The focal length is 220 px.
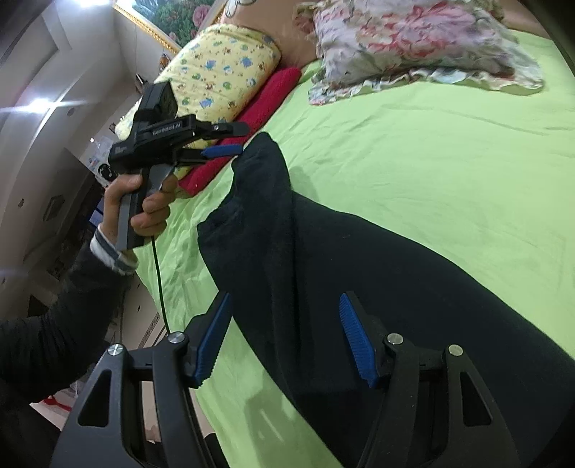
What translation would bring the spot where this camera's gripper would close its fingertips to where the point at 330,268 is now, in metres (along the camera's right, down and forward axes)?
(0.032, -0.015, 0.032)

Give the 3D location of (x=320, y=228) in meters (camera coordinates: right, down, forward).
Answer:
(0.029, -0.009, 0.183)

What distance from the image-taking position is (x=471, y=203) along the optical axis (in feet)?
0.410

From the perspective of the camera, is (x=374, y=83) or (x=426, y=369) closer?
(x=426, y=369)

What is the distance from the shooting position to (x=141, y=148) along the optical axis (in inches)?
6.61

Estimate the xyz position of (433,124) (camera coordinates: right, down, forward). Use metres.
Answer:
(0.161, -0.125, 0.179)

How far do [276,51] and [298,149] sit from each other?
0.415 m

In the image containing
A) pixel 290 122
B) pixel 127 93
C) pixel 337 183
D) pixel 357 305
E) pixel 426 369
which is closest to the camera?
pixel 426 369

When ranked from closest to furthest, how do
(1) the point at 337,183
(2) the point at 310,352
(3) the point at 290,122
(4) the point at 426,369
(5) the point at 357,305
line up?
(4) the point at 426,369 → (5) the point at 357,305 → (2) the point at 310,352 → (1) the point at 337,183 → (3) the point at 290,122

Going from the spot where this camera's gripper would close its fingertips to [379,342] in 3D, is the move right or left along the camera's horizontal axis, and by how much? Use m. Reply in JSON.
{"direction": "right", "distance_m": 0.036}

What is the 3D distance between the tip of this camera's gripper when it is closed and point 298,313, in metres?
0.038

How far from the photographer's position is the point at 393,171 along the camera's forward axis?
0.625 ft

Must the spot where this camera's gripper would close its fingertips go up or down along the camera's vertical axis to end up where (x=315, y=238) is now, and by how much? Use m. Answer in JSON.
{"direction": "up", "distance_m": 0.037}

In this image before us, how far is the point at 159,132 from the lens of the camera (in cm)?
16.6

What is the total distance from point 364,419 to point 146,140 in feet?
0.914

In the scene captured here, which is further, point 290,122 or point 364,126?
point 290,122

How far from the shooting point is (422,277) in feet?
0.392

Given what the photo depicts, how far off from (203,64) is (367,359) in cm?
68.2

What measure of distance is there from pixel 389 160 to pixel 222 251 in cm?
21.9

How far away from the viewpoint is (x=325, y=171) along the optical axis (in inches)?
10.01

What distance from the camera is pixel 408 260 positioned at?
0.129 metres

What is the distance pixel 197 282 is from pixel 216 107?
0.417m

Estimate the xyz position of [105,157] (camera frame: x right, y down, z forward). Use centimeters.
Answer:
(-220.4, -99.9, 190.0)

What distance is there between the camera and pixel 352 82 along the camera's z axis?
12.39 inches

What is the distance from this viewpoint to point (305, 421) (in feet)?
0.387

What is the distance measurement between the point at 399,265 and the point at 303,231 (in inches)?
3.43
